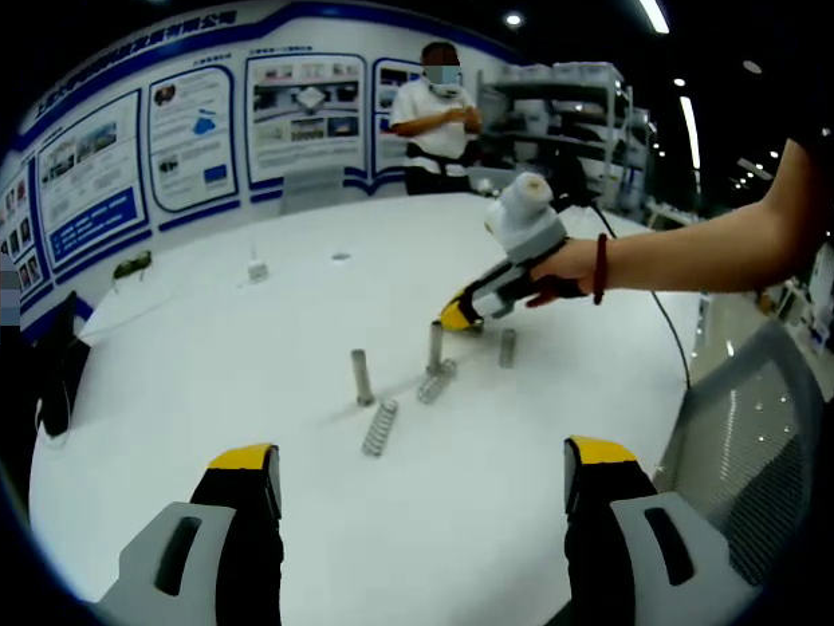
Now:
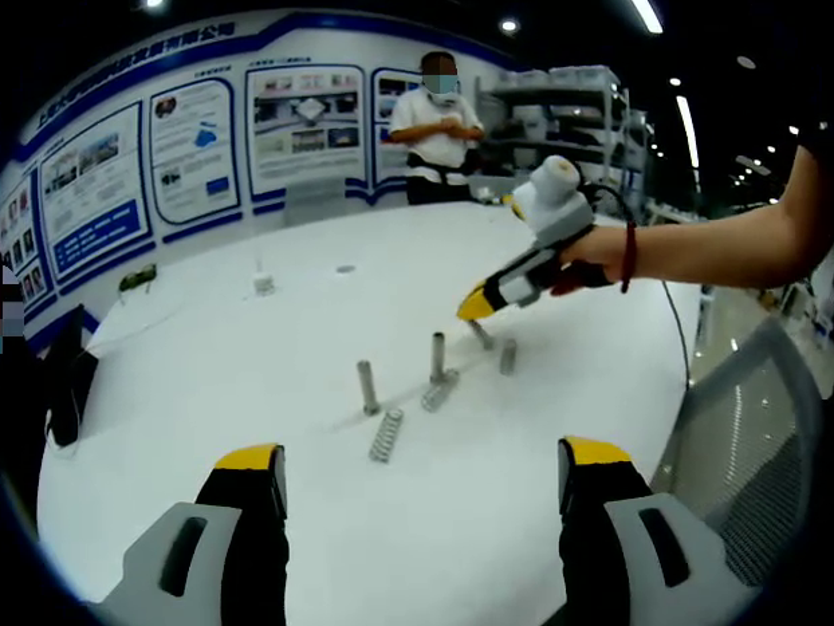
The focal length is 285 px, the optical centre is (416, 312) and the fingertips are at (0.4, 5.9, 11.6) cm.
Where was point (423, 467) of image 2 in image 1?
[418, 461]
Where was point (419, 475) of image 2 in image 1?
[414, 469]
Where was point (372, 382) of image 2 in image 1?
[366, 372]
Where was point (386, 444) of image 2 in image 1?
[379, 437]
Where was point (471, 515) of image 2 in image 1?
[467, 513]
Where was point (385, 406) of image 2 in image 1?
[380, 397]
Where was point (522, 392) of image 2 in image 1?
[521, 387]
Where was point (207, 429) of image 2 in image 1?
[200, 422]
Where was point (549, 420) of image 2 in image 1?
[547, 418]
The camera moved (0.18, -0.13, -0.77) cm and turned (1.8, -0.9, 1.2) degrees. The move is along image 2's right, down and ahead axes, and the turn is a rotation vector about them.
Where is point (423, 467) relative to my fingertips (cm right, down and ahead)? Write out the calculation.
Same point in image 1: (418, 461)
Lens distortion: too large to triangulate
Depth by eye ≈ 20.7 cm
Right of the camera ≈ 0.6 cm
Down from the camera ≈ 12.6 cm
Offset = (right, down, depth) − fingertips = (0.6, 12.6, 20.7) − (0.4, 5.9, 11.6) = (0.2, 6.7, 9.1) cm
Between the fingers? no
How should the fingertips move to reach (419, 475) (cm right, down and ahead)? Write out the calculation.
Same point in image 1: (414, 469)
Lens distortion: too large to triangulate
Depth by eye ≈ 20.0 cm
Right of the camera ≈ 0.2 cm
Down from the camera ≈ 13.0 cm
Offset = (right, down, depth) − fingertips = (0.2, 13.0, 20.0) − (0.4, 5.9, 11.6) = (-0.2, 7.1, 8.4) cm
Between the fingers? no
